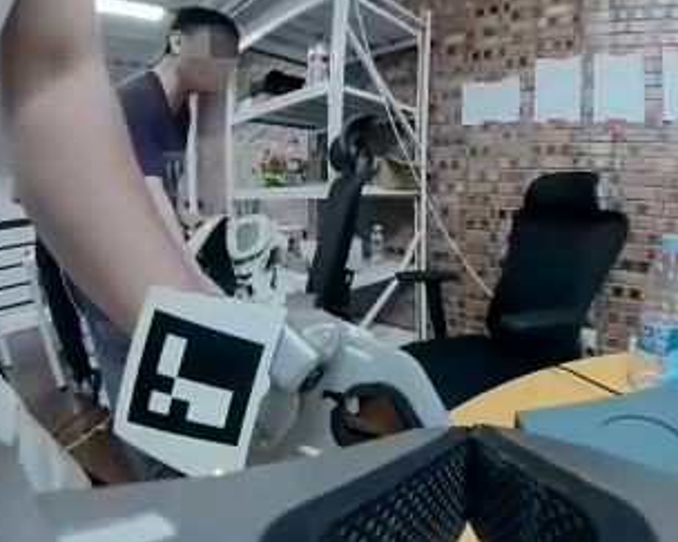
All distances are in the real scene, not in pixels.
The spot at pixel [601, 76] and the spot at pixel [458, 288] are 1080 mm apart.
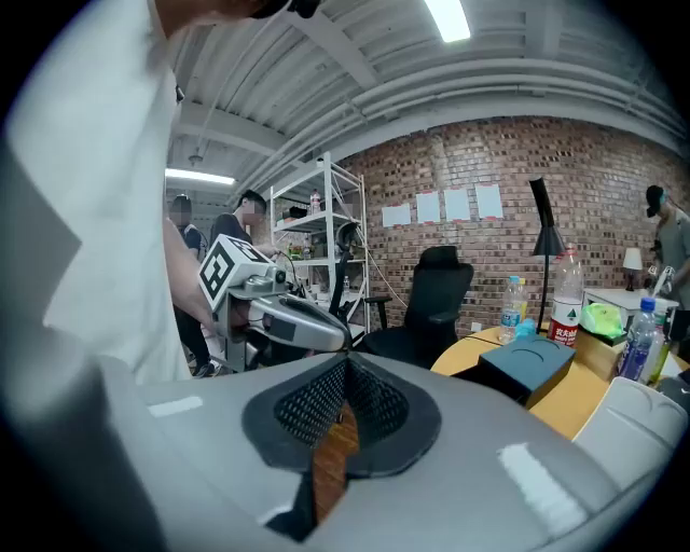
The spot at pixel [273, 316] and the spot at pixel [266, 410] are 127 mm apart.
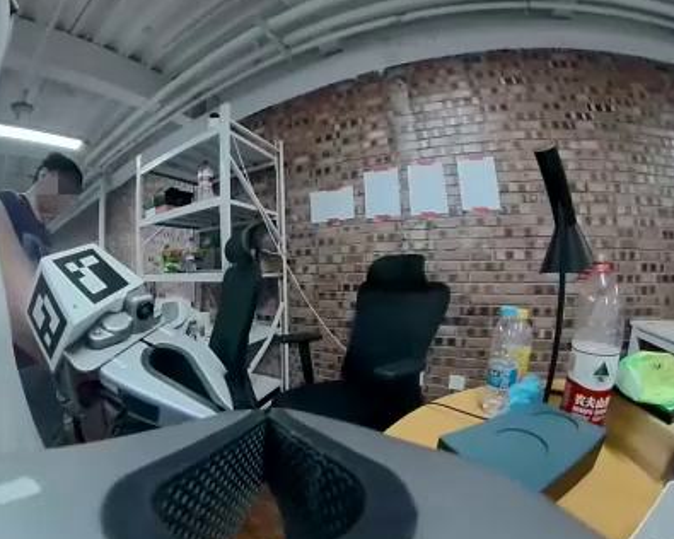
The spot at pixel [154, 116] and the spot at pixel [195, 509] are 2733 mm apart.
